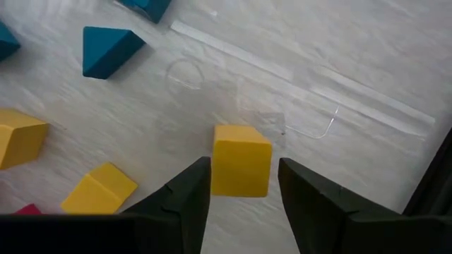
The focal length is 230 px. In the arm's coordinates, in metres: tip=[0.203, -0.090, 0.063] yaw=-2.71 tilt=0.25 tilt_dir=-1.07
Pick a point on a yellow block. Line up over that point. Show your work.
Yellow block: pixel (241, 161)
Where the gripper would land: (245, 158)
Error right in the picture ~ -0.003 m
Error up in the picture ~ -0.001 m
Picture right, in the arm's axes = (cos(yaw), sin(yaw)) = (cos(-2.71), sin(-2.71)) = (-0.908, -0.418)
Picture up, in the arm's axes = (-sin(yaw), cos(yaw)) = (0.418, -0.908)
Move = error right * picture right + error up * picture up = -0.003 * (-0.908, -0.418) + (-0.001) * (0.418, -0.908) = (0.002, 0.002) m
Goal = tip + move = (0.203, -0.090) + (0.002, 0.002) = (0.205, -0.088) m
Distance to move = sqrt(0.002**2 + 0.002**2) = 0.003 m
Lined up before the move (within 0.02 m)? 0.003 < 0.02, so yes
